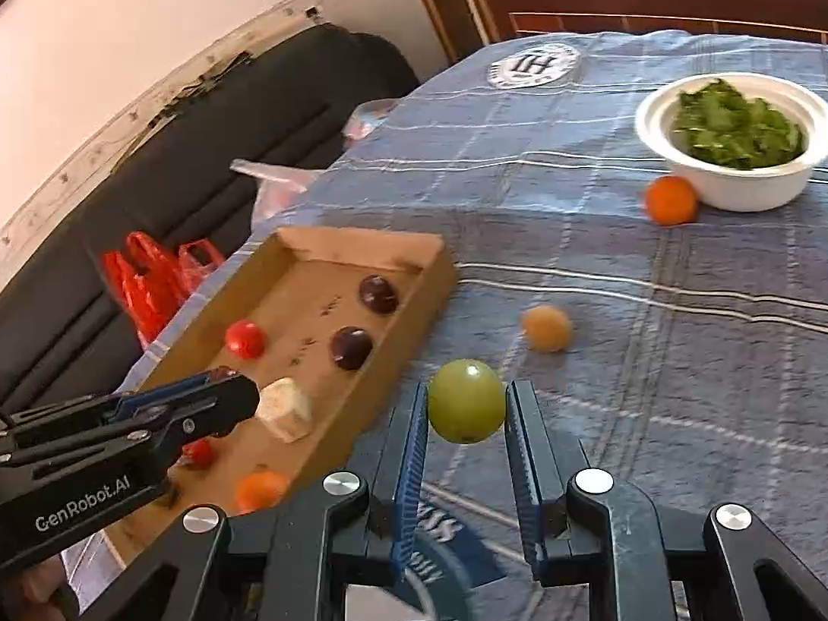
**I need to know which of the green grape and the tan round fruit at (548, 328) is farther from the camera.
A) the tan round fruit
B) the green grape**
A

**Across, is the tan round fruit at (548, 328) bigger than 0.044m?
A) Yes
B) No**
B

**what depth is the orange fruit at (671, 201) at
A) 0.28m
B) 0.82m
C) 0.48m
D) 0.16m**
A

